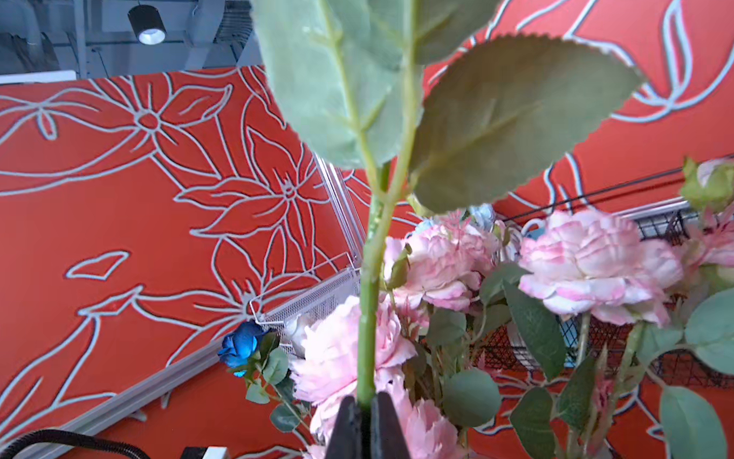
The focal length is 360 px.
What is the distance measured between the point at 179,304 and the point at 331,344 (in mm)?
564

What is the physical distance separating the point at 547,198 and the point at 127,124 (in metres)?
0.74

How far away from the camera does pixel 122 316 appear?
1.995 feet

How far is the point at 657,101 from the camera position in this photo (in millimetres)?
396

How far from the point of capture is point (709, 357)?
182mm

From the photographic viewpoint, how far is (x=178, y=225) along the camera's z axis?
0.68 metres

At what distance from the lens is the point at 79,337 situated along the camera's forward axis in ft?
1.88

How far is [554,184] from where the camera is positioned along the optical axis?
508mm

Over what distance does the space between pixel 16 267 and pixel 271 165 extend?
45.1 cm

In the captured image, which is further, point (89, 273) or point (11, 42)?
point (11, 42)

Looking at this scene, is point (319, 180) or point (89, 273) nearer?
point (89, 273)

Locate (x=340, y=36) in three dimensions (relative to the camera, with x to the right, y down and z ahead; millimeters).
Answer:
(-5, -35, 67)

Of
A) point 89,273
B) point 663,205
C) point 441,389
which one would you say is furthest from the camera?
point 89,273

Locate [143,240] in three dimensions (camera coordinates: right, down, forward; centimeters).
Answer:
(-39.8, 1.7, 64.6)

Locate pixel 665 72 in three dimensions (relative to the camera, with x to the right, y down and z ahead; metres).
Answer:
(0.324, -0.160, 0.383)

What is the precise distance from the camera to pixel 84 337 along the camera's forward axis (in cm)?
57.6

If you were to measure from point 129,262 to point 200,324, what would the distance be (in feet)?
0.52

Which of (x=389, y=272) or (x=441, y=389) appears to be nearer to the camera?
(x=389, y=272)

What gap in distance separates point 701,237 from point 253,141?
0.76 m

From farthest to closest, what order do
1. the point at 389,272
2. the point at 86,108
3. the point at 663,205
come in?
the point at 86,108, the point at 663,205, the point at 389,272

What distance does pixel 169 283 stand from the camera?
2.154 ft

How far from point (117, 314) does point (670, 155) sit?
0.81 meters

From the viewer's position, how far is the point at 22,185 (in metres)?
0.56
